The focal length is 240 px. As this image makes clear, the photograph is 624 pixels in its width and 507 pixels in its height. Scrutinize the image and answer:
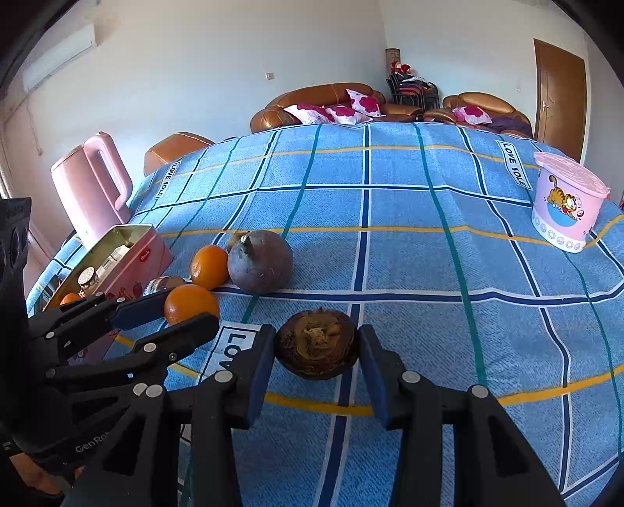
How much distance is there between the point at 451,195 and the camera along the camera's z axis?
23.2 centimetres

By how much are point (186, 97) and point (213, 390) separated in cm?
256.4

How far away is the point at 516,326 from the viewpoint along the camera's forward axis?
0.378 ft

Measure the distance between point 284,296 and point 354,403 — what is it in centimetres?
9.3

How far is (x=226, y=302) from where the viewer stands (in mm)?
183

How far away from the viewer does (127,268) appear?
186 millimetres

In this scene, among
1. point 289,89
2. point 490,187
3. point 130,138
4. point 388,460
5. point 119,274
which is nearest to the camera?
point 388,460

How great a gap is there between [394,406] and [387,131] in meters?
0.355

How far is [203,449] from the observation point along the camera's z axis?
0.043 m

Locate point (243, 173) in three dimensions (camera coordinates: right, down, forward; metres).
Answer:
(-0.110, -0.145, 0.335)

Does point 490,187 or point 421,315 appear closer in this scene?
point 421,315

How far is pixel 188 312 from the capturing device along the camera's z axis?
13.1 cm

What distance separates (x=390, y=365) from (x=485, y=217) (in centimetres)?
21.2

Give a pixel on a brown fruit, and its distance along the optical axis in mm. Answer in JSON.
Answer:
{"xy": [317, 342], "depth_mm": 105}

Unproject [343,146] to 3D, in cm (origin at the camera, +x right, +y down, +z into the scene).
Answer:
(4.1, -17.5, 31.0)

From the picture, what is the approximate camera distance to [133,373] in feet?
0.249

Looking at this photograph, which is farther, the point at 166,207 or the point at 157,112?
the point at 157,112

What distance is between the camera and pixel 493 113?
1965mm
